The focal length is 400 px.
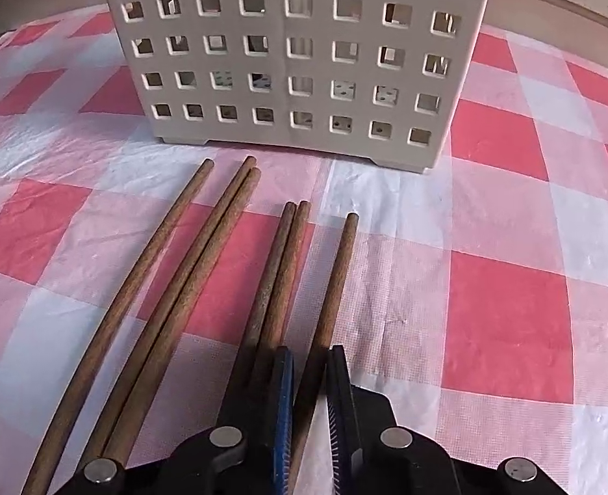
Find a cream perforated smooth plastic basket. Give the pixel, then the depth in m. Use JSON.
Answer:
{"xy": [292, 15], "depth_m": 0.127}

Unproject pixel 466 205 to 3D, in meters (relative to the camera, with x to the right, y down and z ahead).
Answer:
(0.074, -0.019, 0.171)

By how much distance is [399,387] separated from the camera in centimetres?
12.7

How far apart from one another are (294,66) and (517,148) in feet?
0.434

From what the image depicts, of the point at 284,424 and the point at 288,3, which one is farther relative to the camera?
the point at 288,3

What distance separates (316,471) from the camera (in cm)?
11.1

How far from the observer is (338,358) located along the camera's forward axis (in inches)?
4.51

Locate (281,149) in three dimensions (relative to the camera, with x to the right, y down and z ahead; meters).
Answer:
(-0.011, -0.047, 0.190)

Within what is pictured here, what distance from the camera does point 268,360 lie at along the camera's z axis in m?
0.130

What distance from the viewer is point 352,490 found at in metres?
0.063

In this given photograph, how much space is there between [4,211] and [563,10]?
1.417ft

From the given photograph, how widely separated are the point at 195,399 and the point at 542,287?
143mm

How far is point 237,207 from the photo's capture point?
16.6 centimetres

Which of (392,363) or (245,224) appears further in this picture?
(245,224)

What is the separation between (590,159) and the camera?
195 mm

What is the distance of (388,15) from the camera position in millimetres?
123

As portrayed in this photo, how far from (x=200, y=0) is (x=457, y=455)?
0.185 meters

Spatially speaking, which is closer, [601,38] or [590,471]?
[590,471]
